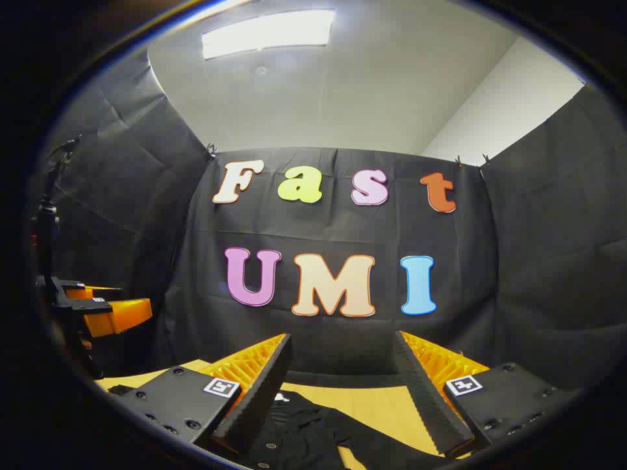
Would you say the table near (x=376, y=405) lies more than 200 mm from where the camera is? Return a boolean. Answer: True
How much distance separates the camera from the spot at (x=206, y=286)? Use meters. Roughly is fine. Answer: 0.95 m.
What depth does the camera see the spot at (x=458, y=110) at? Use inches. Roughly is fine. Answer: 62 in.
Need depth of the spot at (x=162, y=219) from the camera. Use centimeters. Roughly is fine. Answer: 93 cm.
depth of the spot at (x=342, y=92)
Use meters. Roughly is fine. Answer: 1.78 m.
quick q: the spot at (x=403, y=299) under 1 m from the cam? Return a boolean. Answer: True
